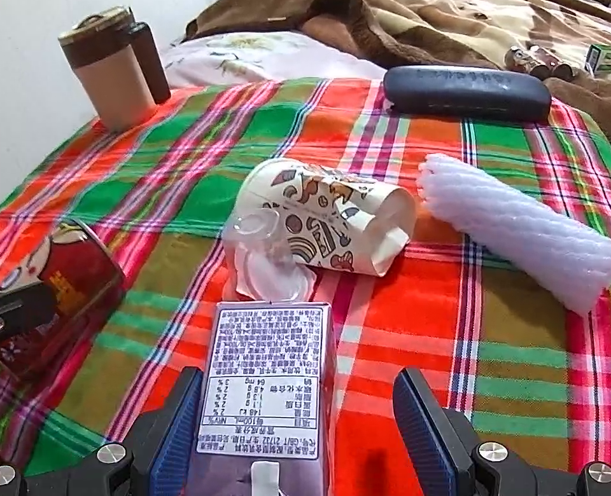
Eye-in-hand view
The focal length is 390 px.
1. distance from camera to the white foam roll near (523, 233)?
Roughly 15.5cm
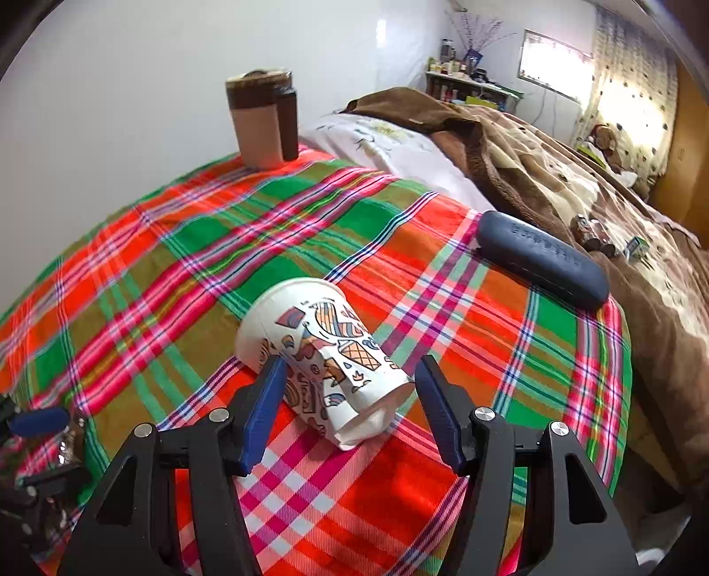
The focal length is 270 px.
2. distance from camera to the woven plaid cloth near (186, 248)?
Roughly 20.8cm
